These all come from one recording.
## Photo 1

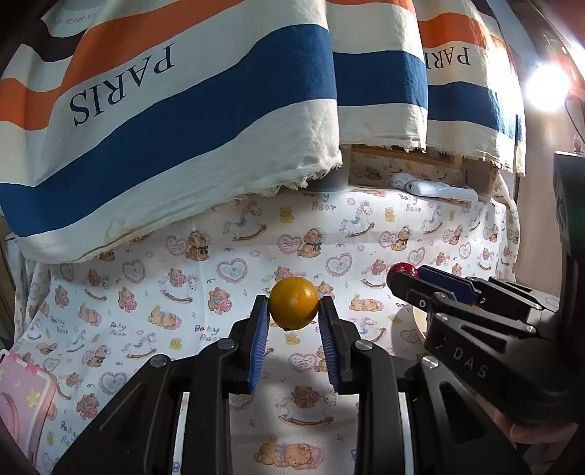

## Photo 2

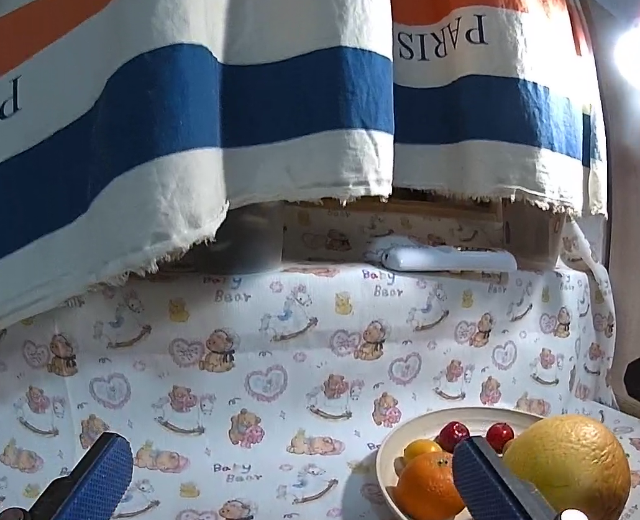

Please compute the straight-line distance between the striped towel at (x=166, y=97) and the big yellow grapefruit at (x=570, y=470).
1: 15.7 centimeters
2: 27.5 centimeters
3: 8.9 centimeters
2
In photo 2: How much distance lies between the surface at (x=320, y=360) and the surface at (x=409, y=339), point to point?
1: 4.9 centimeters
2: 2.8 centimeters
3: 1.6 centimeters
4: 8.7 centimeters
4
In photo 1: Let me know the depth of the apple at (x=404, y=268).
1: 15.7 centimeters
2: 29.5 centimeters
1
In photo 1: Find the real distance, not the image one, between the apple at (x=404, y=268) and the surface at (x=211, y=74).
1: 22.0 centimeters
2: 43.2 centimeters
1
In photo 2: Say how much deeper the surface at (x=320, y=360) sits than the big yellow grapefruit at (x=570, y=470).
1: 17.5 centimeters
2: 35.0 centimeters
1
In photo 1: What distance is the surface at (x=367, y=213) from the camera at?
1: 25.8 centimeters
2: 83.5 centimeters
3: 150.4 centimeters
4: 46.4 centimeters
1
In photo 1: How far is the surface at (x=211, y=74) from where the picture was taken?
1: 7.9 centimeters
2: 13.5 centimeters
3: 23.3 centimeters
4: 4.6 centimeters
2
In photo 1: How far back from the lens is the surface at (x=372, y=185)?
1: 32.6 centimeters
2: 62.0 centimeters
1
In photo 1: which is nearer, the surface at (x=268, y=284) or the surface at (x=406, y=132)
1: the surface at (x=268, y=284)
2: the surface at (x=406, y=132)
2
